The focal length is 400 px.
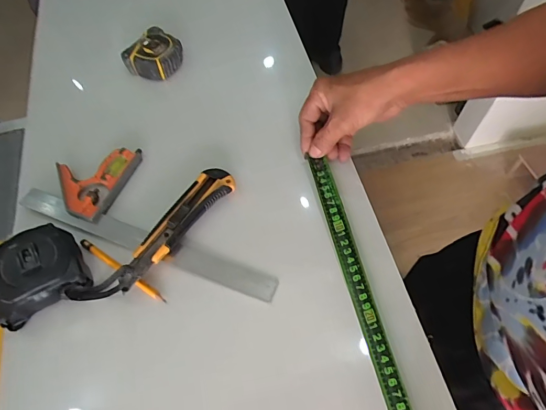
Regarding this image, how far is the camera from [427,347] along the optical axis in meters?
0.378

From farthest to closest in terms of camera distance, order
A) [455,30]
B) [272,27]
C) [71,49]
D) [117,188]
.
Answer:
[455,30]
[272,27]
[71,49]
[117,188]

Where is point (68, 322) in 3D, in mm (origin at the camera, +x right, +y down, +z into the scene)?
(-200, 115, 391)

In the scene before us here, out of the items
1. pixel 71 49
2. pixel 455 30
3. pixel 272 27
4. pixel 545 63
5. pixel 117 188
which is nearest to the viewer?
pixel 545 63

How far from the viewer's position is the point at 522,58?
0.369m

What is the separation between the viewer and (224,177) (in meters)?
0.449

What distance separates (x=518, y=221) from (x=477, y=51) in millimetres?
166

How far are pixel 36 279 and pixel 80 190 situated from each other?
121mm

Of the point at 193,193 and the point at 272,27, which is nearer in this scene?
the point at 193,193

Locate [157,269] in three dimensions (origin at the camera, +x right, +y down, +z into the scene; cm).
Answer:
(-11.7, 6.5, 40.7)

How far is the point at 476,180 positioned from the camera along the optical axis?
55.76 inches

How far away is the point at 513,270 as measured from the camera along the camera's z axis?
1.121ft

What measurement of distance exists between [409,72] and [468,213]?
40.44 inches

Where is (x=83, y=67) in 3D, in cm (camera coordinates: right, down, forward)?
(-60.4, -43.9, 127.9)

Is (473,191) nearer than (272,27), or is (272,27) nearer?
(473,191)

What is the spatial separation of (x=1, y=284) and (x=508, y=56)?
1.678 ft

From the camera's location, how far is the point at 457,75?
15.38 inches

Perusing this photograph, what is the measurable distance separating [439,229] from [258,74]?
935mm

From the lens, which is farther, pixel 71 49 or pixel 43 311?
pixel 71 49

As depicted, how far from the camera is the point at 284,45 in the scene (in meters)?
1.575

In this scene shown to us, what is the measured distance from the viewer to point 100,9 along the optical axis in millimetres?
1140

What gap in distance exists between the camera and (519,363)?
1.113ft

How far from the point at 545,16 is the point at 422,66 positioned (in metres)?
0.111
